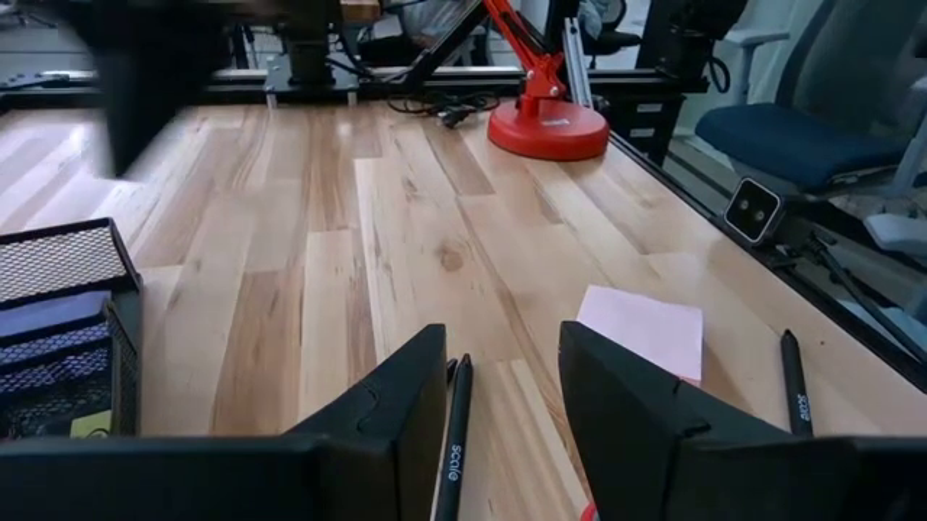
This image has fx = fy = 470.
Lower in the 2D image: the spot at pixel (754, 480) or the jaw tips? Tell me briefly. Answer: The spot at pixel (754, 480) is lower in the 2D image.
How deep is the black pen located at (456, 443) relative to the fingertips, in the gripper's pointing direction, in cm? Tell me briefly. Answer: Something like 10 centimeters.
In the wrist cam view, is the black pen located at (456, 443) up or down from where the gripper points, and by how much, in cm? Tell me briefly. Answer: I'd say 11 centimeters down.
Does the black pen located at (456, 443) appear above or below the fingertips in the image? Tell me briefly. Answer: The black pen located at (456, 443) appears below the fingertips in the image.
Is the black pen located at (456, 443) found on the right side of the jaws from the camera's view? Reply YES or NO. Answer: NO.
